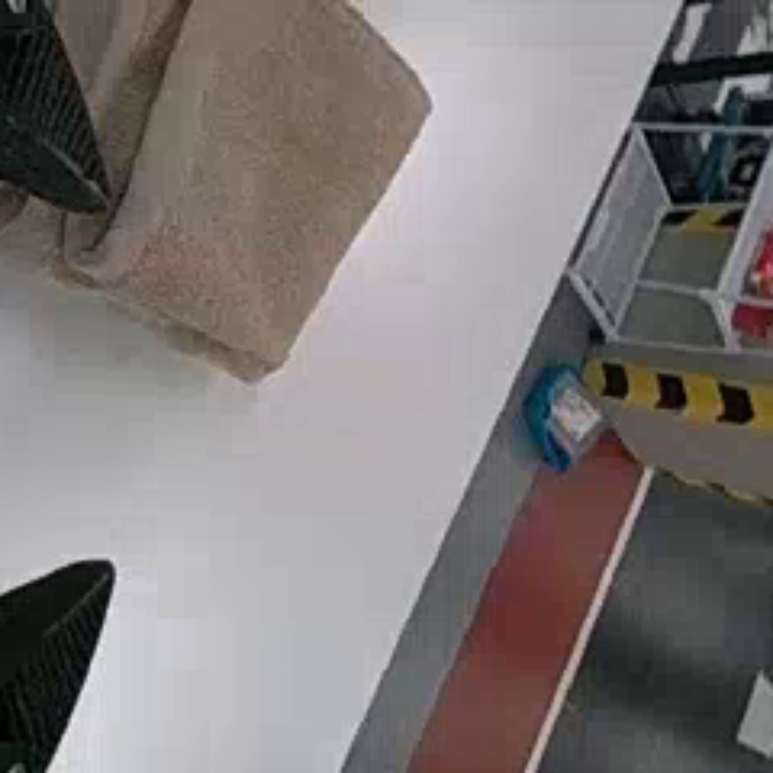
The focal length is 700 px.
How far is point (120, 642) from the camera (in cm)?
33.3
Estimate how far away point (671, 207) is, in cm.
245.2
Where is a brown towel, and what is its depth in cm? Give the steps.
Location: (288, 114)
Opposite edges: (90, 81), (359, 227)
Size in pixels = sqrt((359 - 90)**2 + (227 - 81)**2) = 306 px
Physical size ~ 12.7 cm
Depth = focal length * physical size / size in pixels = 700 * 12.7 / 306 = 29.1 cm
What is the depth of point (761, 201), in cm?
192.4
